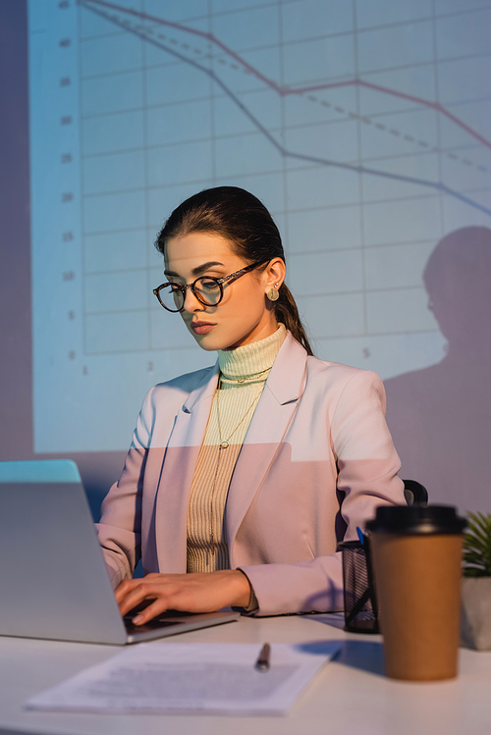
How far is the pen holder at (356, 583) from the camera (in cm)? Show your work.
Edges: (361, 532), (370, 634)
Physical size parallel to the image plane ≈ 12.2 cm
Size in pixels = √((370 − 361)² + (634 − 532)²) = 102 px
Focal length ≈ 670 px
Depth = focal length × physical size ÷ size in pixels = 670 × 12.2 ÷ 102 = 80.1 cm
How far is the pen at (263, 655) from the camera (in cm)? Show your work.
Edges: (269, 643), (258, 670)
Physical size parallel to the image plane ≈ 2.6 cm
Size in pixels = √((269 − 258)² + (670 − 643)²) = 29 px
Depth = focal length × physical size ÷ size in pixels = 670 × 2.6 ÷ 29 = 60.1 cm
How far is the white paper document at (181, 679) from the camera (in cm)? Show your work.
Edges: (26, 707), (338, 646)
Physical size parallel to the image plane ≈ 27.5 cm
Size in pixels = √((338 − 26)² + (707 − 646)²) = 318 px
Depth = focal length × physical size ÷ size in pixels = 670 × 27.5 ÷ 318 = 57.9 cm
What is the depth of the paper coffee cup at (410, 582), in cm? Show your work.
Edges: (416, 506), (416, 680)
Physical size parallel to the image plane ≈ 14.9 cm
Size in pixels = 680 − 506 = 174 px
Depth = focal length × physical size ÷ size in pixels = 670 × 14.9 ÷ 174 = 57.4 cm
